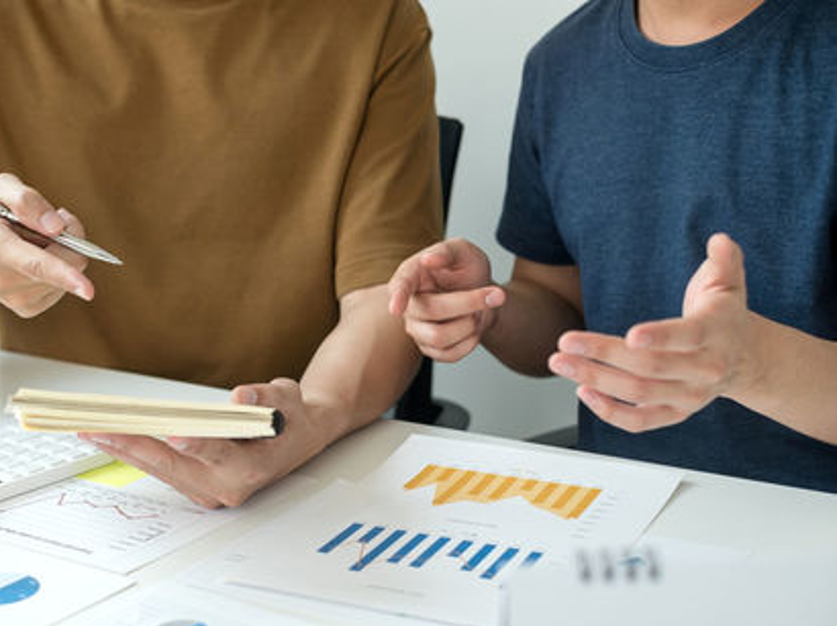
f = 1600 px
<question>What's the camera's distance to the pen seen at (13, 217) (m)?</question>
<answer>1.170m</answer>
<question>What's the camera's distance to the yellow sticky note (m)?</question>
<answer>1.160m</answer>
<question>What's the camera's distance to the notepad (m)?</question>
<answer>1.004m</answer>
